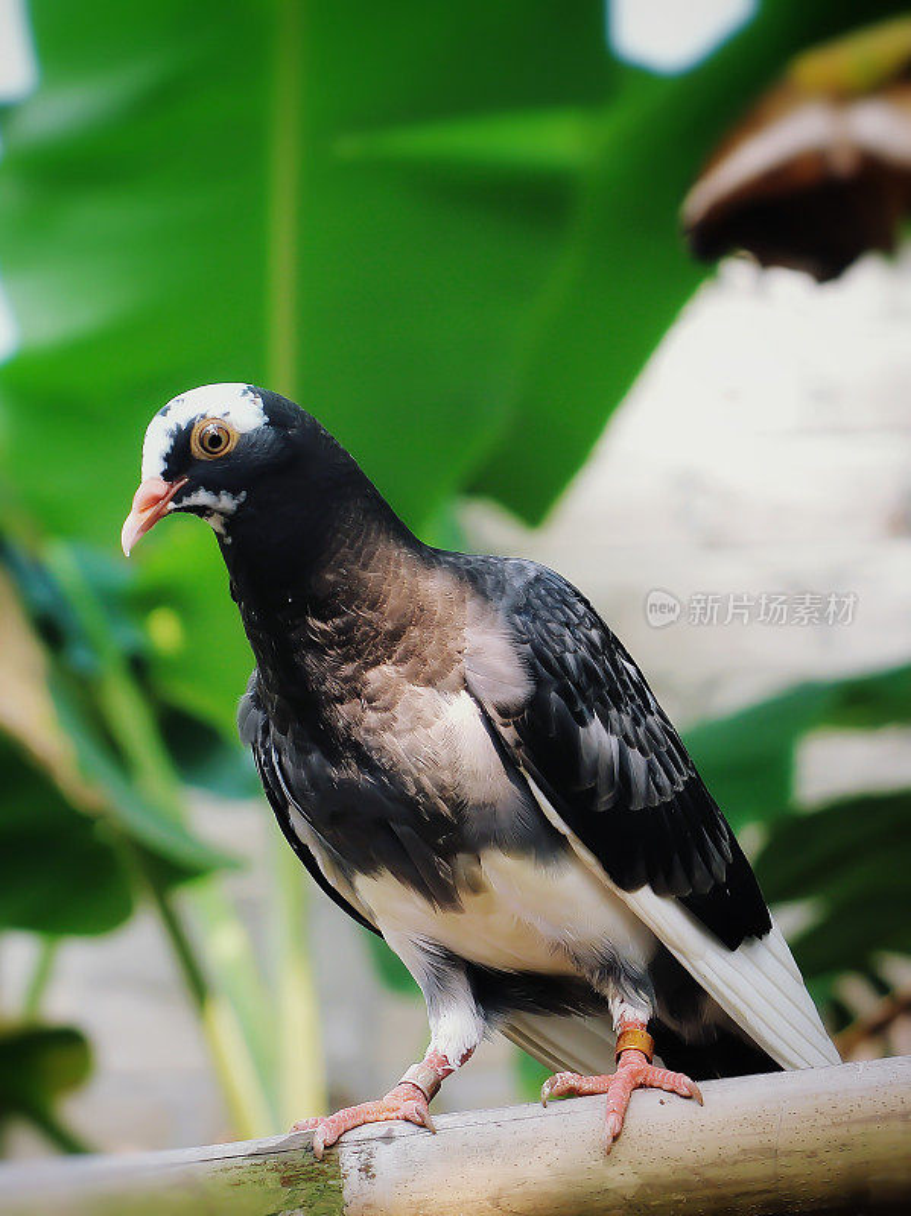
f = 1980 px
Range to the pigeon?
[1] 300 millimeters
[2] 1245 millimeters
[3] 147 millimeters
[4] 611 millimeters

4

